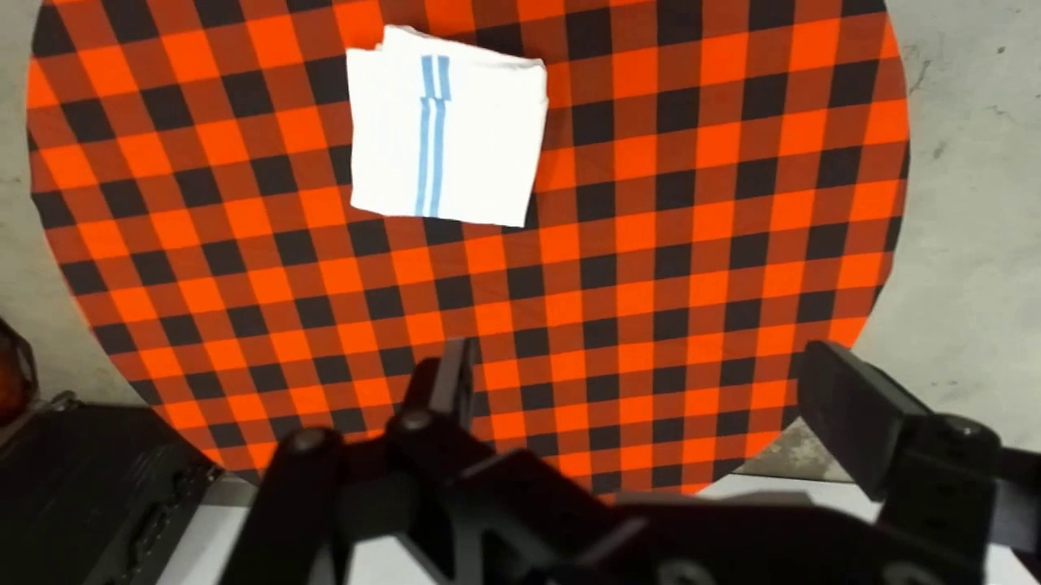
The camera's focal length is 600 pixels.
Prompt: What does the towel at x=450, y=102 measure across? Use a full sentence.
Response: The physical width of the towel at x=450, y=102 comes out to 172 millimeters.

